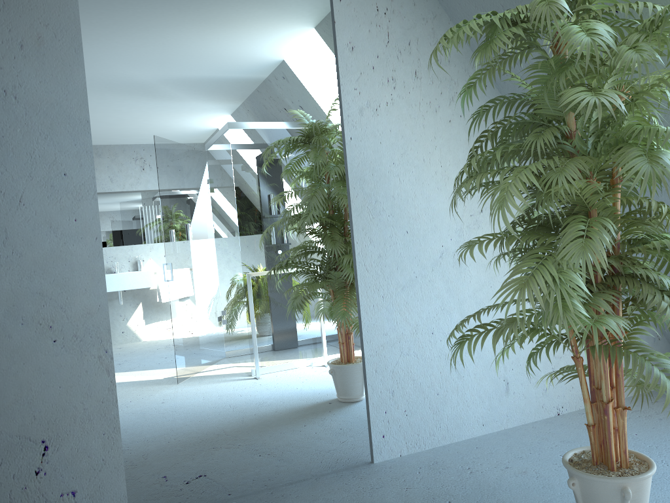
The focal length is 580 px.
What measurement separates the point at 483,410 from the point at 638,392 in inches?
39.4

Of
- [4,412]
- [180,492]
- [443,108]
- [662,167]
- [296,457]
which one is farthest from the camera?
[443,108]

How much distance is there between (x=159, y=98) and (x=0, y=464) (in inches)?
60.5

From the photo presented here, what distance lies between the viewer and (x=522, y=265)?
1.67 m

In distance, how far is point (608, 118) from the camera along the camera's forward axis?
5.72ft

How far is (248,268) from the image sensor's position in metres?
2.55

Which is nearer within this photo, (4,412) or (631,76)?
(631,76)

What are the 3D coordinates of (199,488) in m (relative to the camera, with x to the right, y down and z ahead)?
(-0.57, 1.00, 2.45)

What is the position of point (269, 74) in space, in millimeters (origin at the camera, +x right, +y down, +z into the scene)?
(-294, -792, 2596)

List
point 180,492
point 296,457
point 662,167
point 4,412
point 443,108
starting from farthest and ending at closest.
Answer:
point 443,108 > point 296,457 > point 180,492 > point 4,412 > point 662,167

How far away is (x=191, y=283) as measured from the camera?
2451 millimetres

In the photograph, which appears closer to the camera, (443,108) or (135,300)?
(135,300)

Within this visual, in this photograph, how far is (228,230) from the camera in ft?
8.25

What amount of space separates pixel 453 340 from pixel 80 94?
2.03 m

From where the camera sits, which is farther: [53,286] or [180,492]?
[180,492]

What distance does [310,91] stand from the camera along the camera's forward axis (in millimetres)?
2673

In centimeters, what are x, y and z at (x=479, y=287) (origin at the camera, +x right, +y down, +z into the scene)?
(75, 19, 300)

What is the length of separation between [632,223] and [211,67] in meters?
1.80

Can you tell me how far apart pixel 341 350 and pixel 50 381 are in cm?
122

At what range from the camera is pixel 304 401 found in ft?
8.66

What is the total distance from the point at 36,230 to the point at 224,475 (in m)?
1.26

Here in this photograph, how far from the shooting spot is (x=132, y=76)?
7.78 ft

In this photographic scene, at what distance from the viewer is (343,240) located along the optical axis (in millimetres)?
2728
